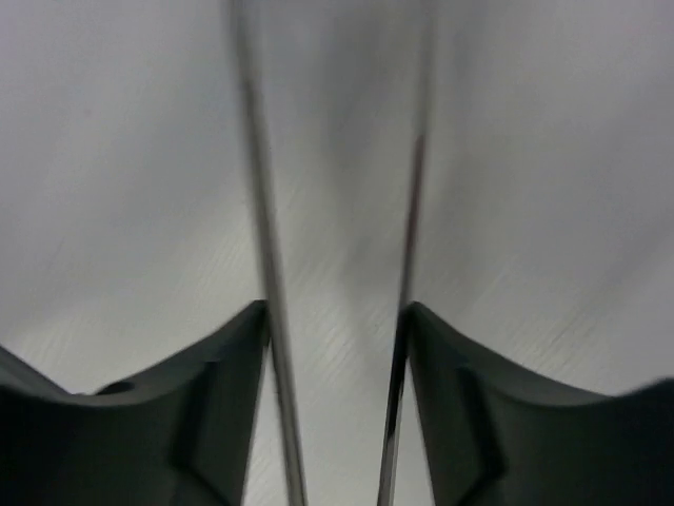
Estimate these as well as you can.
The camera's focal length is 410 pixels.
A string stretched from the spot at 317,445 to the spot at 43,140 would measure 21.4 cm.
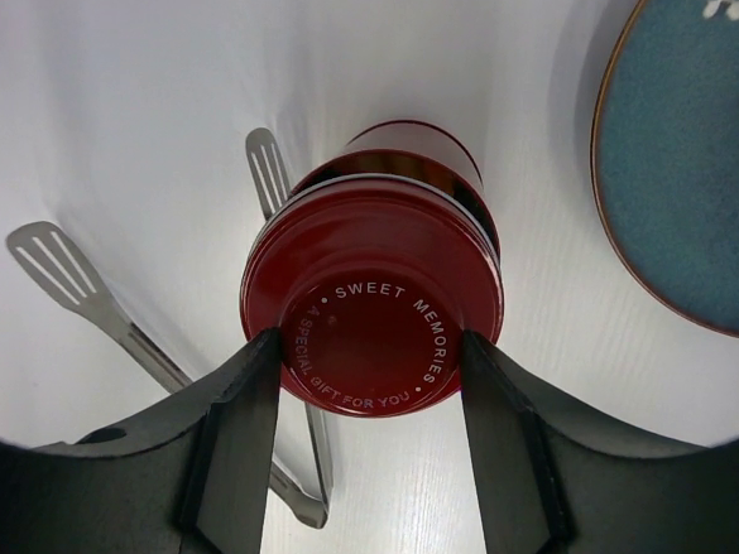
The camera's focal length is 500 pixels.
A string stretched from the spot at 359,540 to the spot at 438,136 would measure 30.7 cm.
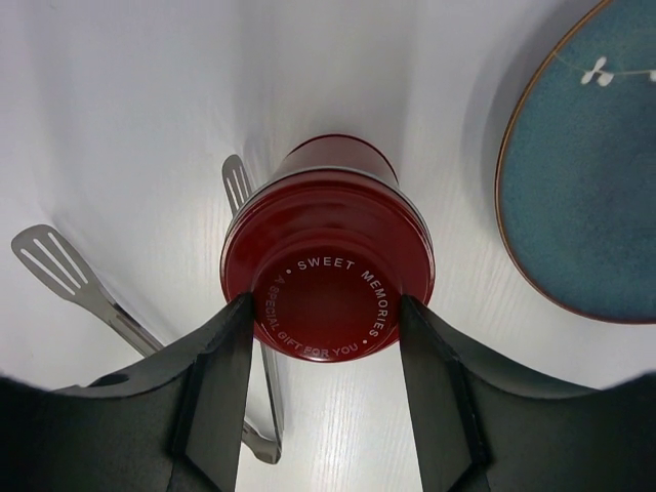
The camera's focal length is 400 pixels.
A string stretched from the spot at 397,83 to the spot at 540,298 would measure 18.8 cm.
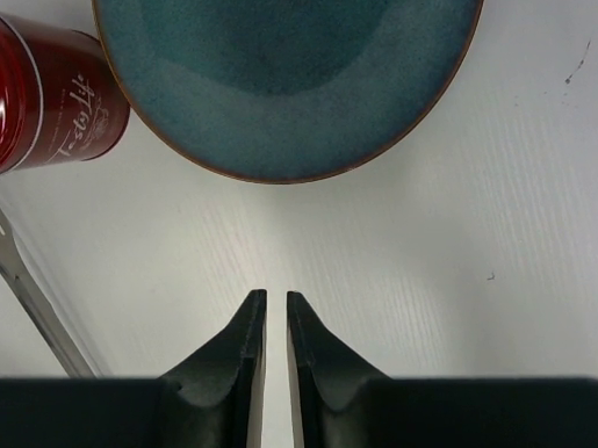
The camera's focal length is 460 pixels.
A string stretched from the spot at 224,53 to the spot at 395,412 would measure 27.5 cm.
